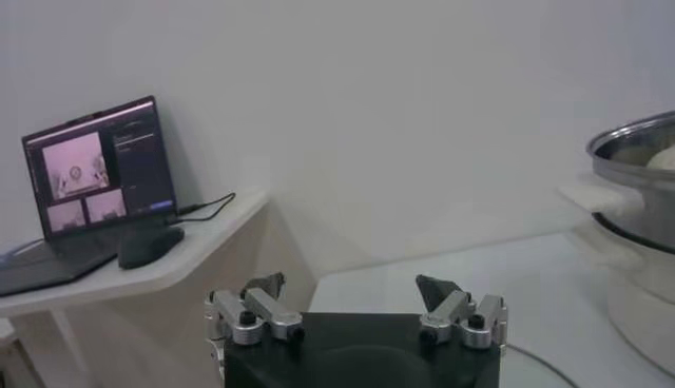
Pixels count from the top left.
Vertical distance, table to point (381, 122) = 28.6 centimetres.
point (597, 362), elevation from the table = 0.0 centimetres.
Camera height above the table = 34.5 centimetres.
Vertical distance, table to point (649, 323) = 5.6 centimetres.
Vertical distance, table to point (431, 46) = 39.2 centimetres.
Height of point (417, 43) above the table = 40.3 centimetres.
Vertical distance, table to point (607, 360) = 0.0 centimetres.
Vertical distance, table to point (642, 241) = 14.9 centimetres.
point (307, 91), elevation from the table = 38.2 centimetres.
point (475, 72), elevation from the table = 32.7 centimetres.
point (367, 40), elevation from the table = 43.4 centimetres.
